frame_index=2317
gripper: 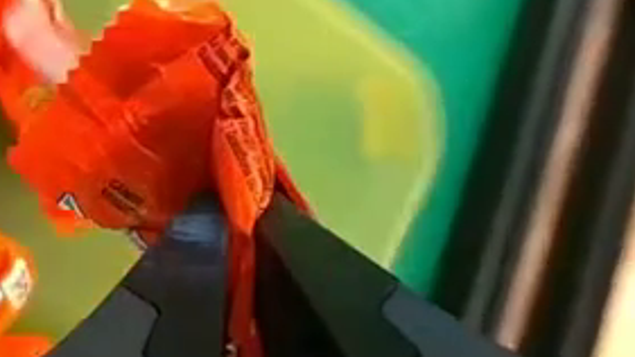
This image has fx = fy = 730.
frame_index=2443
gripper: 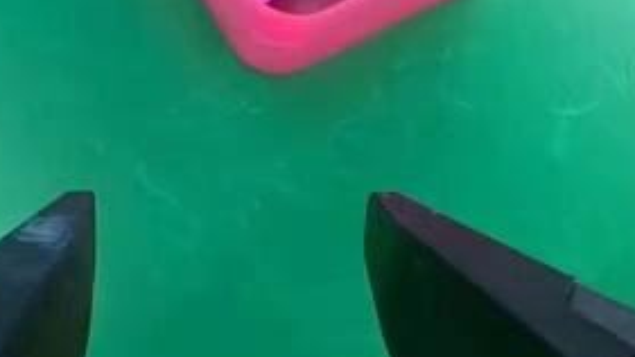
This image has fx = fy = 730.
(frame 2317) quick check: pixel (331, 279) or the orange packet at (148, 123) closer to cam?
Pixel (331, 279)
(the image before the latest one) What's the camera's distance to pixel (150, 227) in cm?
10.8cm
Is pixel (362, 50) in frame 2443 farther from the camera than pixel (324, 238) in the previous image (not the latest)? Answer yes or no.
Yes
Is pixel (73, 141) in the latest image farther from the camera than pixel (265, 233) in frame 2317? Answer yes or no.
Yes
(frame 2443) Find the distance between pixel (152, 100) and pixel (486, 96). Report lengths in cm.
12.6cm
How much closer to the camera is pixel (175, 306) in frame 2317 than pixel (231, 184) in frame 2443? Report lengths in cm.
19.3cm
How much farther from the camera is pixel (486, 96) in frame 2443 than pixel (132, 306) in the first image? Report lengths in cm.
22.2cm
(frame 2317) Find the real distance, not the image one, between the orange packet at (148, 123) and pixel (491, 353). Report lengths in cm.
5.6cm
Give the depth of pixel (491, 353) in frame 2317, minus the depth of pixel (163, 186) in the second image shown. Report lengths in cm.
-19.0cm
